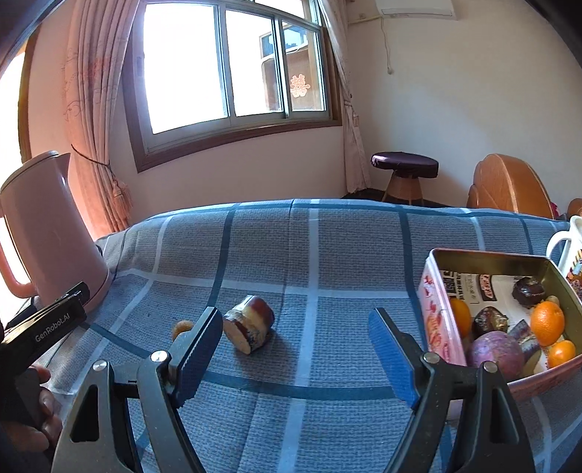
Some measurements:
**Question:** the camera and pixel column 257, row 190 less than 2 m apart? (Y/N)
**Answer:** Y.

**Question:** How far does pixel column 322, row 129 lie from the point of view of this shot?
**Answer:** About 1.83 m.

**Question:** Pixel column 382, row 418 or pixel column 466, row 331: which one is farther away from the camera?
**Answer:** Pixel column 466, row 331.

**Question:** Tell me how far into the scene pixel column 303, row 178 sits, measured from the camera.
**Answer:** About 1.79 m.

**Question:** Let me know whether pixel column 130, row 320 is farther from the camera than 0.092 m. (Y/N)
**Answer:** Y.

